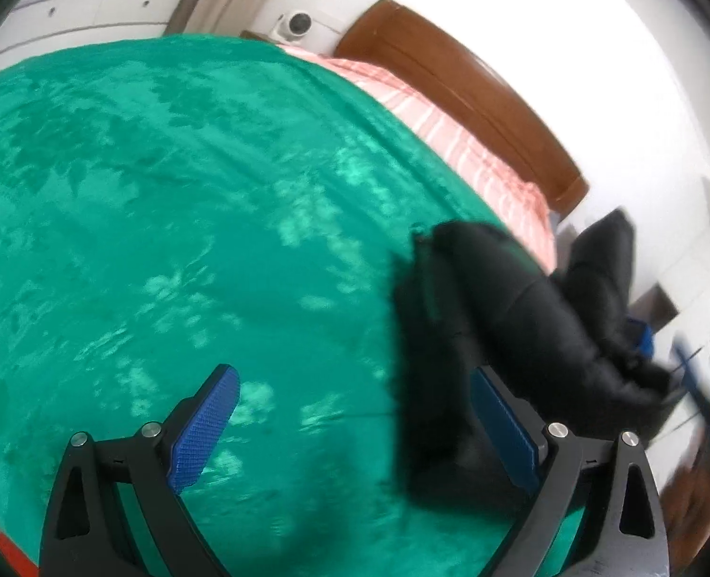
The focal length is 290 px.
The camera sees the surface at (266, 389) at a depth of fifteen centimetres.
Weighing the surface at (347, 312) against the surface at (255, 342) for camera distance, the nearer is the surface at (255, 342).
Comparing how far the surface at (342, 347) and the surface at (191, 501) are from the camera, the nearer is the surface at (191, 501).
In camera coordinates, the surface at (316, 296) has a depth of twenty-two centimetres.
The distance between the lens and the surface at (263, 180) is twenty-six centimetres.
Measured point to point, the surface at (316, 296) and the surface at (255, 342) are seven centimetres apart.
